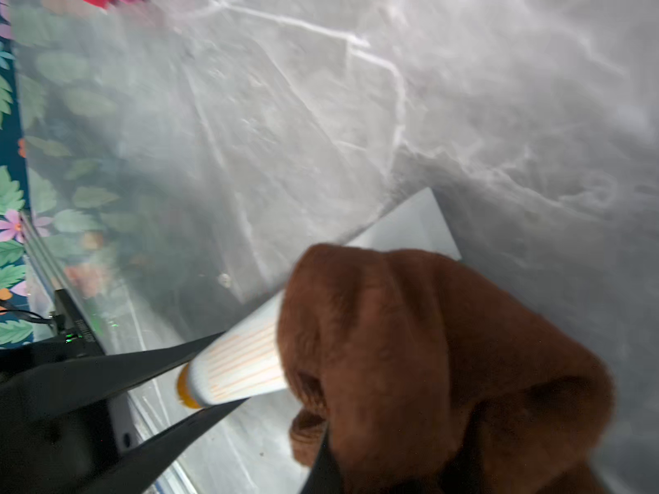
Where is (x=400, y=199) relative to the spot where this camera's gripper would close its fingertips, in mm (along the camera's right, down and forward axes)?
(18, -65, 3)

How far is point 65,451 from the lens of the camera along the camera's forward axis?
0.442ft

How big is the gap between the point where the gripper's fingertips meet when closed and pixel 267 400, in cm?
9.2

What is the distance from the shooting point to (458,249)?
0.09 metres

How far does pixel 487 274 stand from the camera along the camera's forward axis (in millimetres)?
85

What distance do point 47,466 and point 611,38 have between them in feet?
0.79

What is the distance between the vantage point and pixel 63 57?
28.7cm

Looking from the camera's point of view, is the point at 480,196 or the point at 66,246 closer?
the point at 480,196

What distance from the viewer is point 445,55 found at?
82 millimetres

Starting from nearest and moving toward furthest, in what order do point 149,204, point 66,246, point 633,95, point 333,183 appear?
1. point 633,95
2. point 333,183
3. point 149,204
4. point 66,246

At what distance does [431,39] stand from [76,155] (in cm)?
37.2

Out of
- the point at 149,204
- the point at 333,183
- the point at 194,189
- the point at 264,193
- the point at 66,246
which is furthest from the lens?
the point at 66,246

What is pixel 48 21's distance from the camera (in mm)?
296

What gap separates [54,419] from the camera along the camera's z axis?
0.13 metres

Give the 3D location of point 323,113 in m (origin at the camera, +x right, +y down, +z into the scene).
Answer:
(-0.002, -0.051, 0.113)

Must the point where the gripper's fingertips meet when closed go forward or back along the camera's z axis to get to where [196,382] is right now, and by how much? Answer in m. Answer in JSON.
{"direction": "forward", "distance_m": 0.058}

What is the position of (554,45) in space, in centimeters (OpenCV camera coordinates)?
(5.8, -4.9, 6.7)

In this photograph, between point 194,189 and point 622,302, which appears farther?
point 194,189

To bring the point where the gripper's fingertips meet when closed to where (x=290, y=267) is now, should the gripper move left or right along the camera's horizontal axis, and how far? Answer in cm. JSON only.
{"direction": "left", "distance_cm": 2.6}

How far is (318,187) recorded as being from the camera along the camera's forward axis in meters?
0.12

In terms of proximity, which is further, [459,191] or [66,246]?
[66,246]

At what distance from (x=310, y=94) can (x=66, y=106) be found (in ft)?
1.09

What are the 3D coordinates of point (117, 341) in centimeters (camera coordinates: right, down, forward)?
(-22.8, 9.6, 32.0)

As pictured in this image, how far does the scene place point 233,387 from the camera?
138 millimetres

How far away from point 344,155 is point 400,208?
0.03 meters

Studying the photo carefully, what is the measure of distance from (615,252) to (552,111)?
3.8 centimetres
